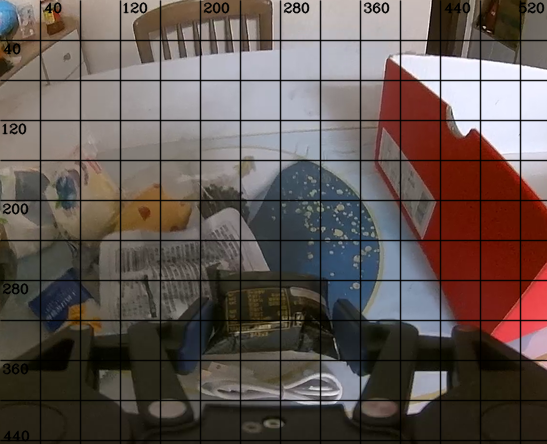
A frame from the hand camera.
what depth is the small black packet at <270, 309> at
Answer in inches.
5.7
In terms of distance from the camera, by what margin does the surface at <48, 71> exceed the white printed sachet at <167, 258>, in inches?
25.2
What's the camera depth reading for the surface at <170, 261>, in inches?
8.3
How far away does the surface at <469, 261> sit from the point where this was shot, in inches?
7.6
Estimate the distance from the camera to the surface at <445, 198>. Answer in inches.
8.5
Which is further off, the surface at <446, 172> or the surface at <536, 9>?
surface at <536, 9>
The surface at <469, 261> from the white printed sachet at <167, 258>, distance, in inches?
7.2
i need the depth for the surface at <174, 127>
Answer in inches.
15.8
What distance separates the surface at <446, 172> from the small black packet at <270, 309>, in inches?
5.8
